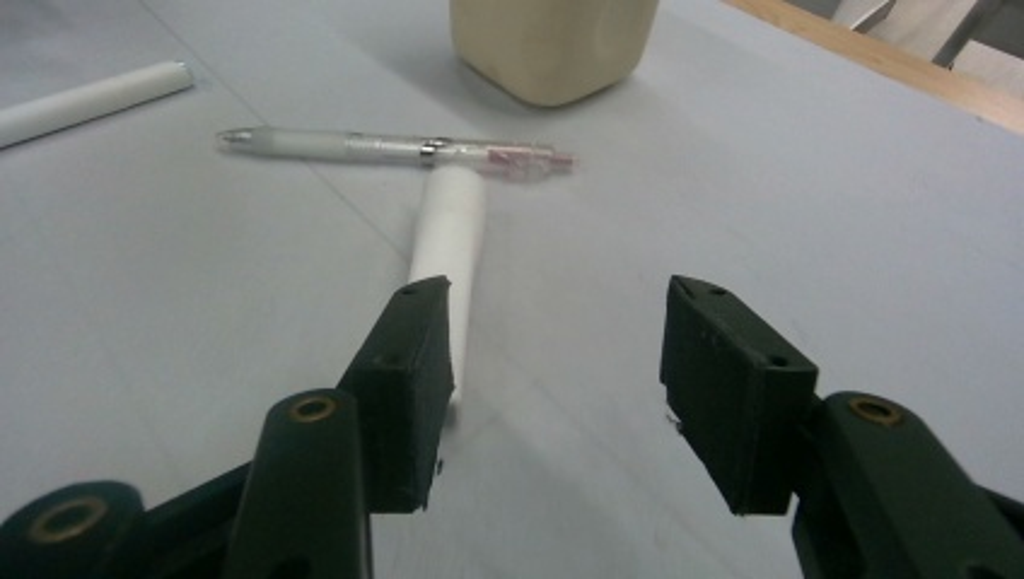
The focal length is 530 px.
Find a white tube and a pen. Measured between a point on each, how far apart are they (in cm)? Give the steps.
White tube: at (51, 114), depth ~ 21.3 cm
Pen: at (518, 160), depth ~ 22.0 cm
Difference in the image plane ~ 19.1 cm
Depth difference = 22.0 - 21.3 = 0.7 cm
Straight-line distance = sqrt(difference in the image plane**2 + depth difference**2) = sqrt(19.1**2 + 0.7**2) = 19.1 cm
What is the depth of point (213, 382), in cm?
15.5
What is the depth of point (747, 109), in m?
0.27
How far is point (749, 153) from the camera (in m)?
0.25
